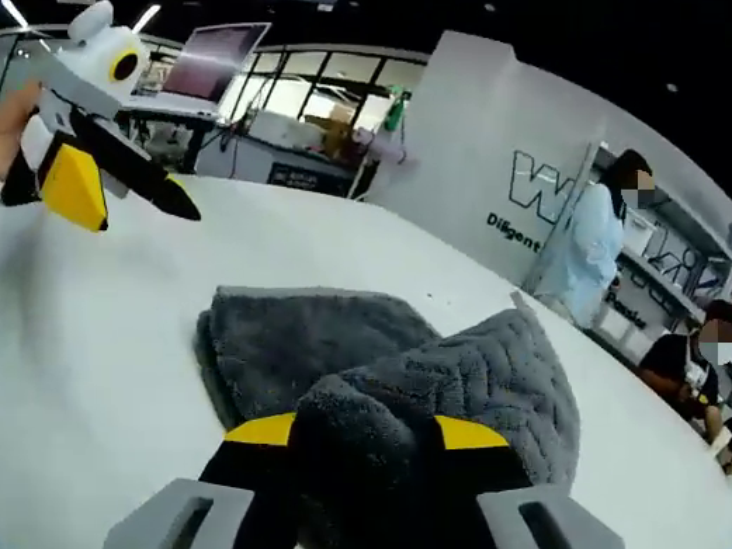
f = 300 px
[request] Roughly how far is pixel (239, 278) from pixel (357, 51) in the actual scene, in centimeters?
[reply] 448.5 centimeters
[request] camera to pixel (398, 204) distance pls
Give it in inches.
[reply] 106.9 inches
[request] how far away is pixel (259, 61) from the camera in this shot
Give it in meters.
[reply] 4.406 meters
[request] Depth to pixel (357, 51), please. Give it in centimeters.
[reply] 339.0 centimeters
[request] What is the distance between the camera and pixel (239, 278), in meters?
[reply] 0.259 meters
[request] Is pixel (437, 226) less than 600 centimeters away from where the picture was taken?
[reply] yes
